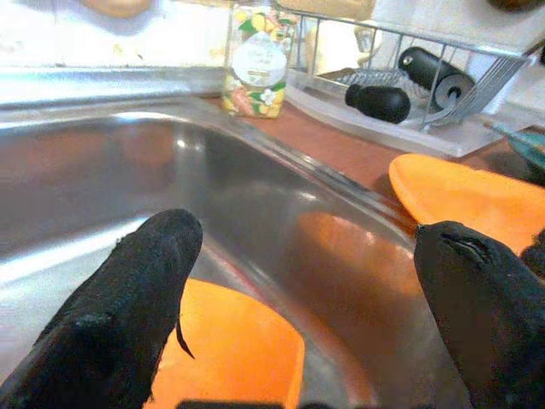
(1) Judge whether point 61,123 lies more than 56cm away from the camera. (Y/N)
Solution: N.
(2) i need the depth for point 145,267
(in cm) No need to be exact. Digits only.
Solution: 7
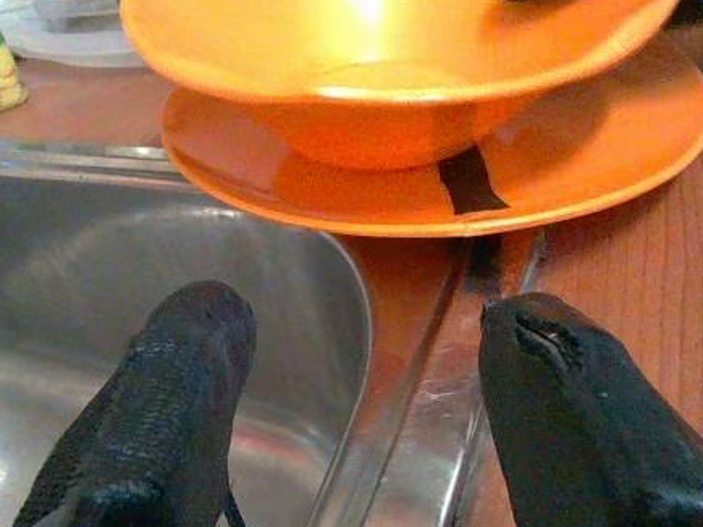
(3) Judge whether point 550,456 lies more than 18cm away from the camera. (Y/N)
Solution: N.
(4) i need the depth for point 677,167
(in cm) No need to be exact. Digits only.
Solution: 21
